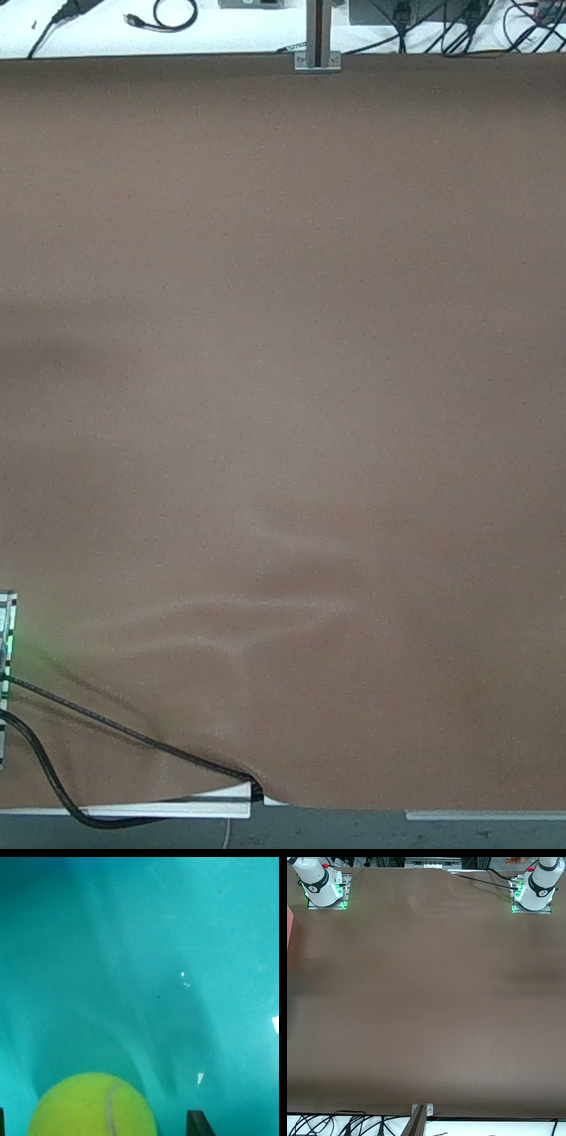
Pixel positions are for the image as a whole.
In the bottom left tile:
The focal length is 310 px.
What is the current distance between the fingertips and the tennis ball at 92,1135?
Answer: 1.0 inches
